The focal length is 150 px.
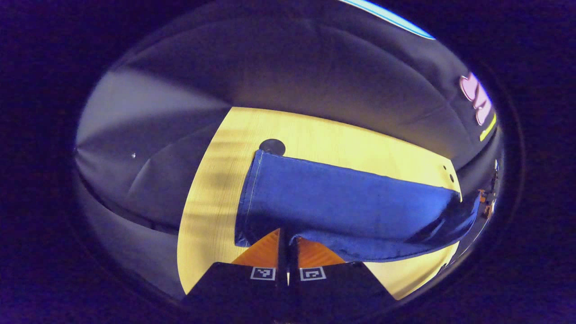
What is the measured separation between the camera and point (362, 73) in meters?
0.16

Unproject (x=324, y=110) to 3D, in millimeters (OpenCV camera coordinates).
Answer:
(76, -129, 274)

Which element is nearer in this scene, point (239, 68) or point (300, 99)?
point (239, 68)

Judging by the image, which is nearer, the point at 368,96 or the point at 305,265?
the point at 305,265

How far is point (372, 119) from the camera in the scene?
0.27m

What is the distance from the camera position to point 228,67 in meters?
0.17

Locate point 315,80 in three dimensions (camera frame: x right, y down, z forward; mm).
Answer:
(45, -158, 197)

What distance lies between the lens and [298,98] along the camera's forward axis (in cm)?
25.0

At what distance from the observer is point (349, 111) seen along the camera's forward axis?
0.859 ft

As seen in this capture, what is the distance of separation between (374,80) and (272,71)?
0.17 m

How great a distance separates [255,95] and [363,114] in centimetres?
22.7

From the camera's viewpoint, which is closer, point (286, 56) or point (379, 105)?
point (286, 56)

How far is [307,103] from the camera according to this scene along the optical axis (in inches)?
10.30

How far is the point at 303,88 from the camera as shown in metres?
0.22

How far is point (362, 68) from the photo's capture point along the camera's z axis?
146 millimetres

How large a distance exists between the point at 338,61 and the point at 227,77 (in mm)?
188

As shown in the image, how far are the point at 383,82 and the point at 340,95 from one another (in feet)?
0.29
